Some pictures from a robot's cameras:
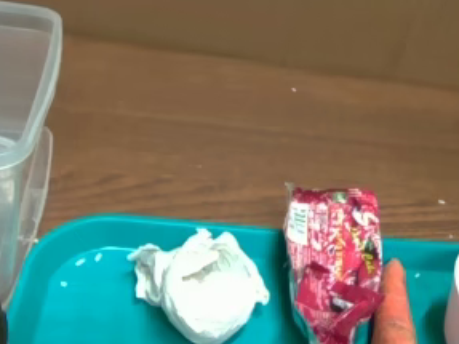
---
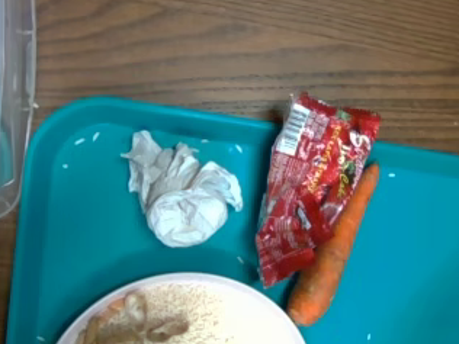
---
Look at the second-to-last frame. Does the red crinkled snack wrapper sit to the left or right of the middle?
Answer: right
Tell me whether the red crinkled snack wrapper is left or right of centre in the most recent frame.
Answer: right
